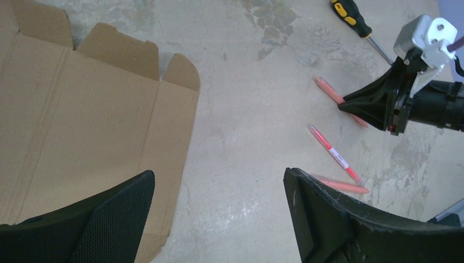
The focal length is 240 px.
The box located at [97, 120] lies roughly 177 mm from the fingertips.
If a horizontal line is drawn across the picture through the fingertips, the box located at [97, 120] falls above it.
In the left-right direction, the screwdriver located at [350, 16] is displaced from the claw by 214 mm right.
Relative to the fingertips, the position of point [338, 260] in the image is lower.
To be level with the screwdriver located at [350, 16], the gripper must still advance 350 mm.
